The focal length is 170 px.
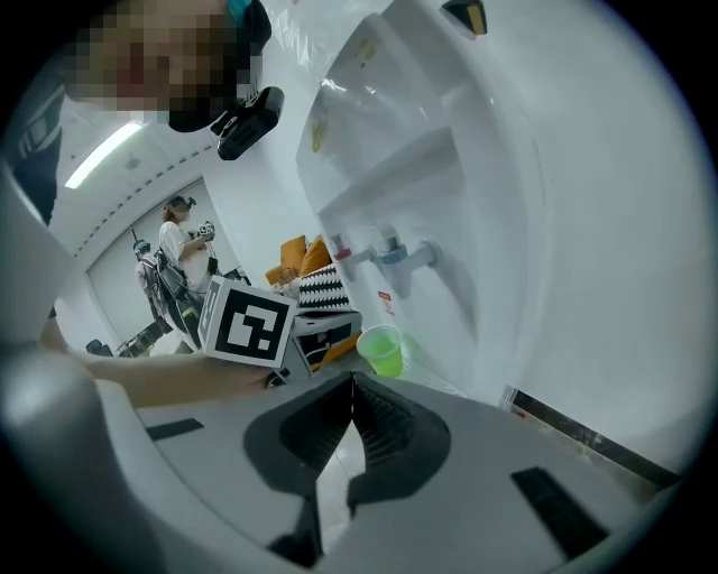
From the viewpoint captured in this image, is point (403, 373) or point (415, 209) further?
point (403, 373)

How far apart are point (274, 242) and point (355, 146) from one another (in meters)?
2.83

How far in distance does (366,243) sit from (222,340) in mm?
203

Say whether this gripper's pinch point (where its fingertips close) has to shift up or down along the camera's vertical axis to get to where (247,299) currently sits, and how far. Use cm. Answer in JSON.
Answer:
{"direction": "up", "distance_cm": 4.5}

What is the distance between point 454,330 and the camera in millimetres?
163

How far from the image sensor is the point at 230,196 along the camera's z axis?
2.12 meters

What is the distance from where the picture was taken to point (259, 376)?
14.2 cm

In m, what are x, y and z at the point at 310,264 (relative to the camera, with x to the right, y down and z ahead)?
(-0.226, -0.128, 0.812)

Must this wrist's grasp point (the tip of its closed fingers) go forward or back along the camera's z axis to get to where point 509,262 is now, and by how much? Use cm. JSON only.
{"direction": "back", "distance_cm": 3.0}

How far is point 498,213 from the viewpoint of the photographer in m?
0.07

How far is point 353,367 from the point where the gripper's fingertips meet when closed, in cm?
70.4

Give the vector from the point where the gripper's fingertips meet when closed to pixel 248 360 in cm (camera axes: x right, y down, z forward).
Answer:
(-7.9, 0.4, 1.0)

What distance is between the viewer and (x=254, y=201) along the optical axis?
7.401ft

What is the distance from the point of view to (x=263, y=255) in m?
2.54

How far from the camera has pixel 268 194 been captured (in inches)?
90.38

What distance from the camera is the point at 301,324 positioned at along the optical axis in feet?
0.57

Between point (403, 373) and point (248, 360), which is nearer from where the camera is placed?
point (248, 360)

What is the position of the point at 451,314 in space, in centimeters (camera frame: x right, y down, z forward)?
(9.7, 2.5, 15.8)

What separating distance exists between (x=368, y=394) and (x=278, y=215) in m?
2.94

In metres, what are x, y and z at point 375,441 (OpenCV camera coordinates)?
(0.010, 0.082, 0.073)

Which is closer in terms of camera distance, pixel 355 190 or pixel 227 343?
pixel 227 343

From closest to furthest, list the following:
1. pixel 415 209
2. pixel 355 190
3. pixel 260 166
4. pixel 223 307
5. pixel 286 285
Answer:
pixel 223 307, pixel 415 209, pixel 355 190, pixel 286 285, pixel 260 166

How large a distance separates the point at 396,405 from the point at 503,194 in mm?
109

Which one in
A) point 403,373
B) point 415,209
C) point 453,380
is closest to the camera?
point 415,209

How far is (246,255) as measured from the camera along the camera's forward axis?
8.032 ft

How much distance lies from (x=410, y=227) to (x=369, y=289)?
0.543 feet

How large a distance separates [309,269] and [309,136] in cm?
69.6
